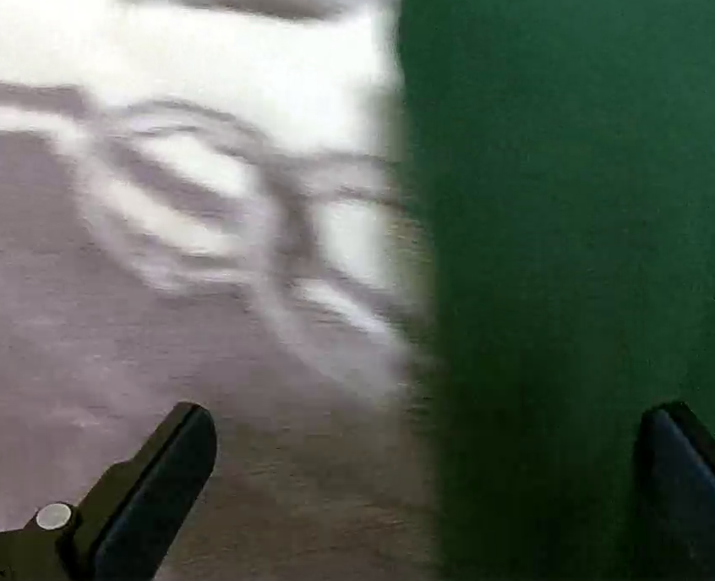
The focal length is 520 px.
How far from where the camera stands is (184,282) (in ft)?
0.70

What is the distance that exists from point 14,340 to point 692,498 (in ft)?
0.84

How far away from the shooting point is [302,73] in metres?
0.23

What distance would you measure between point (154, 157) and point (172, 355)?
87 mm

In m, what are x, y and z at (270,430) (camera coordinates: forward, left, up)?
(0.208, 0.037, -0.057)

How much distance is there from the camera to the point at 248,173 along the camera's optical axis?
22.1 cm

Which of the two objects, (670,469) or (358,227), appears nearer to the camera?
(670,469)

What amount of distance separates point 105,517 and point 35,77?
9.58 inches

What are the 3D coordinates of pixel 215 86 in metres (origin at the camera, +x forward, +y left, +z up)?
(0.225, 0.068, 0.093)

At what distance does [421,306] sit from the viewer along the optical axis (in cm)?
21.9

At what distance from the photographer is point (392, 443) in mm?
210

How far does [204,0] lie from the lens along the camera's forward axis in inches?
9.12

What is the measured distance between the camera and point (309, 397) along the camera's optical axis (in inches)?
8.31

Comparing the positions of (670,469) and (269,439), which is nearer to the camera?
(670,469)

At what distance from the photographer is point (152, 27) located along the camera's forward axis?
8.97 inches

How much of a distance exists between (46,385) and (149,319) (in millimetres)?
61

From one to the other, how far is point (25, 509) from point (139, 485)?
176 mm

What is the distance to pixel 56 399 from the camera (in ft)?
0.67

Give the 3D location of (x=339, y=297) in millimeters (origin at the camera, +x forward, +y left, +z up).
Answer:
(217, 7, -2)

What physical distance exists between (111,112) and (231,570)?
8.38 inches
